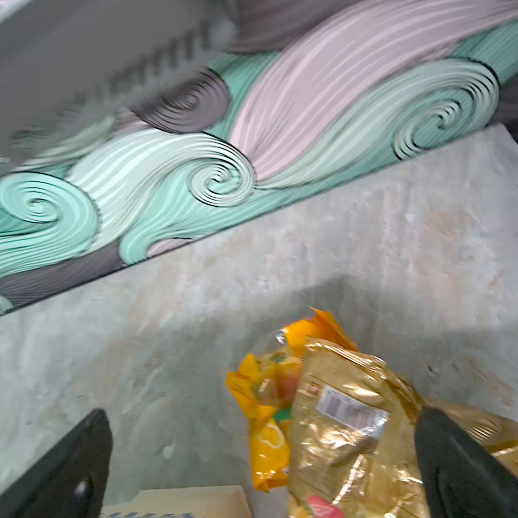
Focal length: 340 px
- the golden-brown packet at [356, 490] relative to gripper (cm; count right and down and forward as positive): (+8, +22, +10)
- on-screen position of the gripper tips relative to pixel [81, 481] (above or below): above
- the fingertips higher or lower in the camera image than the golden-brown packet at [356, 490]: higher
